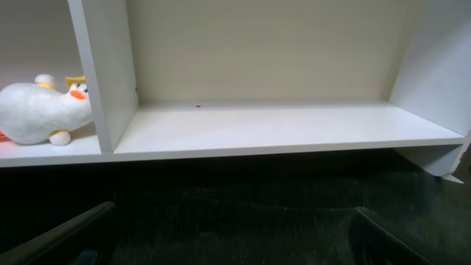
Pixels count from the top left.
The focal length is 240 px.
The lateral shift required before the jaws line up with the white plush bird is 23.0 centimeters to the left.
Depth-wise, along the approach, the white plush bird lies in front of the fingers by 18.3 centimeters.
